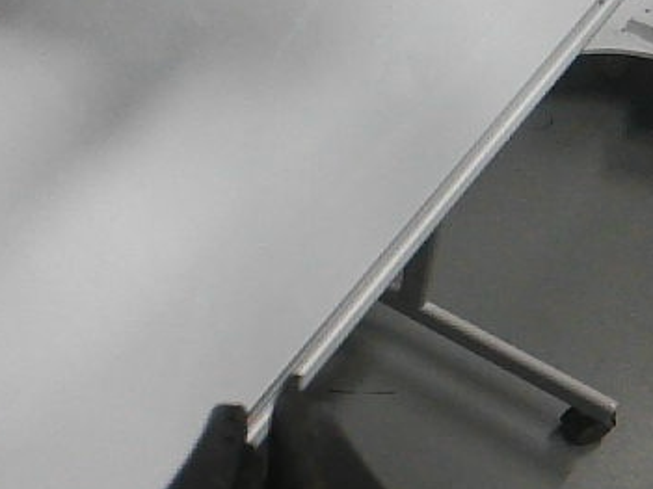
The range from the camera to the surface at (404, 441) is 4.4 ft.
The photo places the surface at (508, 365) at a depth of 4.5 ft.
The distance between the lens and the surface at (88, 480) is 1.3 ft.
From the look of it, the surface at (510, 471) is 4.3 ft from the camera.
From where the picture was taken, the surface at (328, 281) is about 1.6 ft away.
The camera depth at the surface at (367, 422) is 4.4 ft.
